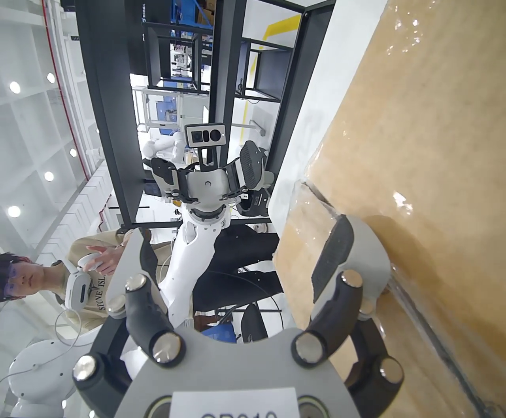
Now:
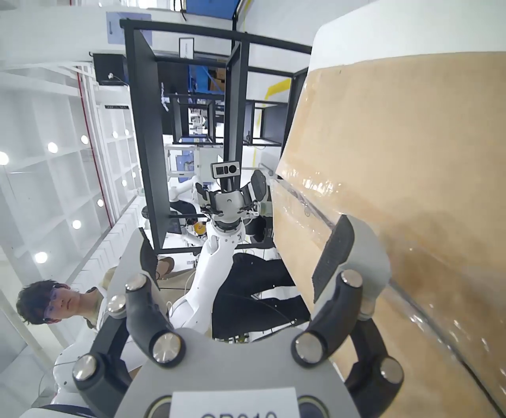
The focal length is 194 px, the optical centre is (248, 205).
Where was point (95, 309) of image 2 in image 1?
[62, 284]
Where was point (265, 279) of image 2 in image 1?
[250, 255]
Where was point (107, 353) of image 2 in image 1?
on the gripper
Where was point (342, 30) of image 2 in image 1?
out of view
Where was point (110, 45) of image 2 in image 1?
out of view
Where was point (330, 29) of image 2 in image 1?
out of view
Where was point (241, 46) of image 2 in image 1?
out of view
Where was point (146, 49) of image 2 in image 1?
out of view
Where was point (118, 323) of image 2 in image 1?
on the gripper
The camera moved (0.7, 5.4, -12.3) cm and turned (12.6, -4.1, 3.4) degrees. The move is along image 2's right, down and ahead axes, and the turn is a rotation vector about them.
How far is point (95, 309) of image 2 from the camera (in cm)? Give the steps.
In image 1: (62, 284)
Lens distortion: too large to triangulate
Depth ≈ 81.2 cm
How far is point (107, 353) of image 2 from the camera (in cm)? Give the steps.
In image 1: it moves with the camera, so can't triangulate
Depth ≈ 6.3 cm
